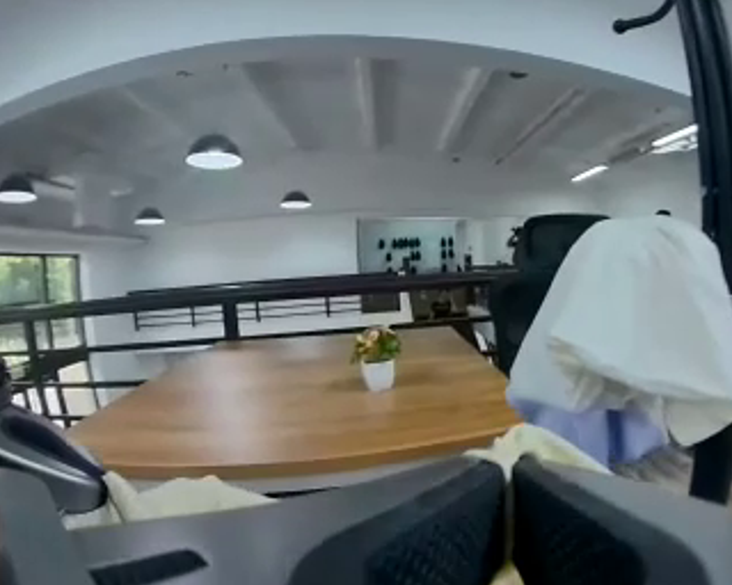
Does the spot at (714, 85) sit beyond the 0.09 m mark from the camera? yes
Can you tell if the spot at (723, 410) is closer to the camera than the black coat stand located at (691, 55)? yes
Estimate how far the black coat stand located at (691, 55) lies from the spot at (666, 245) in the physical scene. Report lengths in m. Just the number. 0.235
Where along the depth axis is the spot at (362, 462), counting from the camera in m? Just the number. 0.535
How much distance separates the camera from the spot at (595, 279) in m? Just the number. 0.239
